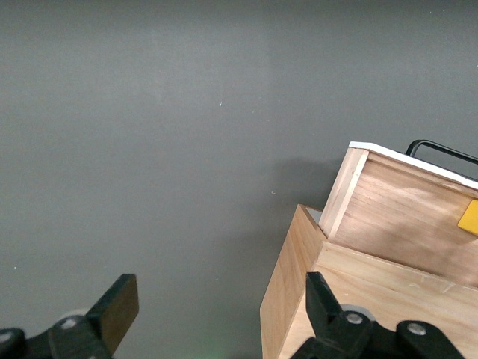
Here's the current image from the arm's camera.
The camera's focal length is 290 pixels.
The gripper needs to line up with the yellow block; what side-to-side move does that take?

Roughly 35.2 centimeters right for the yellow block.

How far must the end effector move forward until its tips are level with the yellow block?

About 27.2 centimeters.

